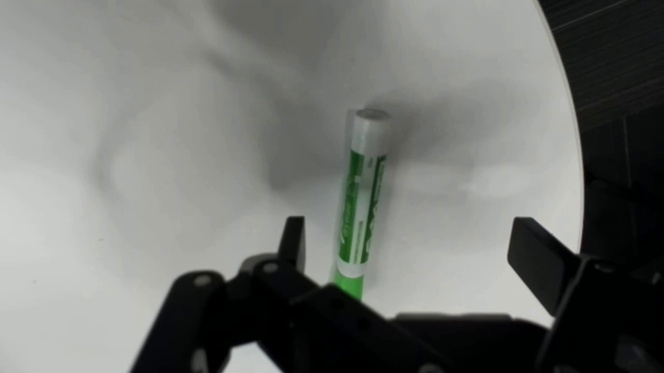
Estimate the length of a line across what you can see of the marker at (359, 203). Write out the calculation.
Real size ≈ 1.8 cm
Endpoints: (341, 201), (377, 206)
Size in the image = √((377 − 341)² + (206 − 201)²) = 36 px
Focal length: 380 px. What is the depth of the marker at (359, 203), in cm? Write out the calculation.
Depth = focal length × real size ÷ size in the image = 380 × 1.8 ÷ 36 = 19.0 cm
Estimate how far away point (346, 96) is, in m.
0.181
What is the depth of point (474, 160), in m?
0.200
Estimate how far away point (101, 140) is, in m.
0.186
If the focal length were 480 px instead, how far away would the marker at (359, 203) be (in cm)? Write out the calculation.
Depth = focal length × real size ÷ size in the image = 480 × 1.8 ÷ 36 = 24.0 cm
